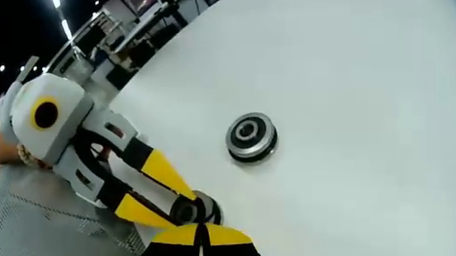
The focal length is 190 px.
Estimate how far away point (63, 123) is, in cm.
13.0
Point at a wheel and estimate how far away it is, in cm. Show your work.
Pixel: (252, 136)
Opposite edges: (229, 152), (272, 123)
Apparent span = √((272 - 229)² + (152 - 123)²) = 52 px
True span ≈ 4.1 cm
Distance = focal length × true span / apparent span = 190 × 4.1 / 52 = 15.0 cm
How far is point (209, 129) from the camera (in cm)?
20.9
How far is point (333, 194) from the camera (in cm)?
10.0
